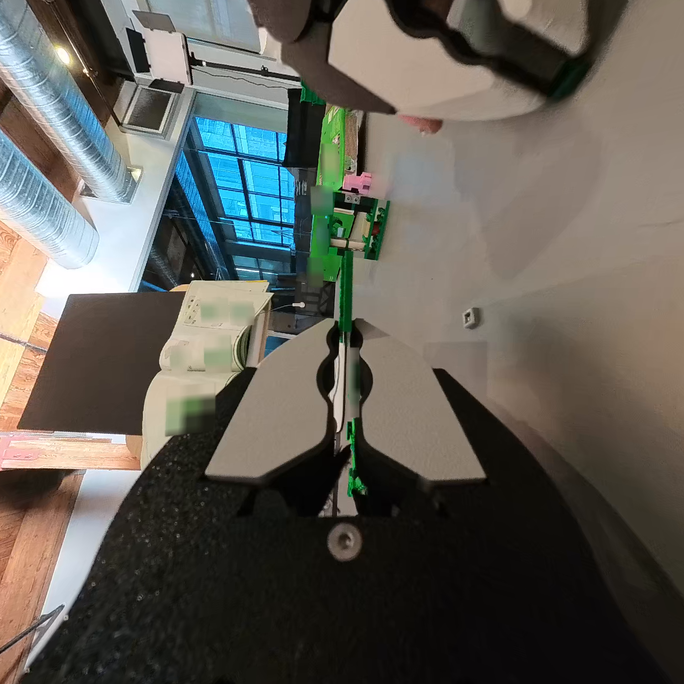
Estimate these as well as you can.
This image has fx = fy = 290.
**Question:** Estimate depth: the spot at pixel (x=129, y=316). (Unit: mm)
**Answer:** It's roughly 590 millimetres from the lens.

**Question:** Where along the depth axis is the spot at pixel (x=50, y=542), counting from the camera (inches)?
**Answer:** Estimated at 116.1 inches.

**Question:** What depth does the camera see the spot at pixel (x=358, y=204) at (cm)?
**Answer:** About 30.6 centimetres.

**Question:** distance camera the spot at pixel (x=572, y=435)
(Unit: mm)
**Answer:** The depth is 84 millimetres.

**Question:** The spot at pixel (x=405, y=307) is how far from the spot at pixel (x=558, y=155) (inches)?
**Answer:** Just about 5.4 inches.

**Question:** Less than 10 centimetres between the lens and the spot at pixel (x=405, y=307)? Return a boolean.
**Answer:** False

